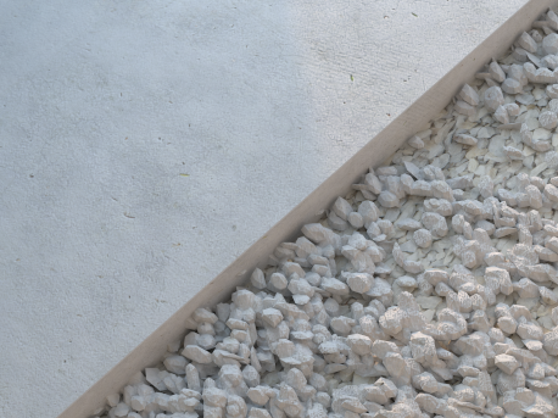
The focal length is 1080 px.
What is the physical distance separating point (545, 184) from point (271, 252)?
24.7 inches

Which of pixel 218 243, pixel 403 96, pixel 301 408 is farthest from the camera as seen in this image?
pixel 403 96

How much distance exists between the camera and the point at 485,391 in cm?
210

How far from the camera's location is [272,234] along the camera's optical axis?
2.28m

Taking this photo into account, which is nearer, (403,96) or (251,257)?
(251,257)

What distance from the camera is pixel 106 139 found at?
8.04 ft

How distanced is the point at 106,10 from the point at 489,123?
3.21 feet

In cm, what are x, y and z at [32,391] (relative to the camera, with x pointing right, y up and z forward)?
(-48, -36, 207)

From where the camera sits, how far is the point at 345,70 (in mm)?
2527

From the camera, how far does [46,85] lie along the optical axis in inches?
101

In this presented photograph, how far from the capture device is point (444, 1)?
2636mm

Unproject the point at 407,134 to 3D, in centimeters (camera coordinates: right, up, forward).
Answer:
(29, 17, 251)

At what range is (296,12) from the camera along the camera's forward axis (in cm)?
265

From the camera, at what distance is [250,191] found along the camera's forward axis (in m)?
2.33

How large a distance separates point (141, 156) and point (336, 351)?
641 mm

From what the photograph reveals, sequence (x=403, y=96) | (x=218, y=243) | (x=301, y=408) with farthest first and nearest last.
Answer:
(x=403, y=96)
(x=218, y=243)
(x=301, y=408)

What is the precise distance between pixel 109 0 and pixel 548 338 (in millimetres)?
1365

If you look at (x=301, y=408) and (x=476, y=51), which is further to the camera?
(x=476, y=51)

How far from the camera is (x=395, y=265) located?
7.63 ft

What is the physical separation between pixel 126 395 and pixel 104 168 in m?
0.54

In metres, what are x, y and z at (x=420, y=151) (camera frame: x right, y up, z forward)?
(0.32, 0.13, 2.51)

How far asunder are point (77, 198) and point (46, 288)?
238 mm

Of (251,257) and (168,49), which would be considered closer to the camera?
(251,257)
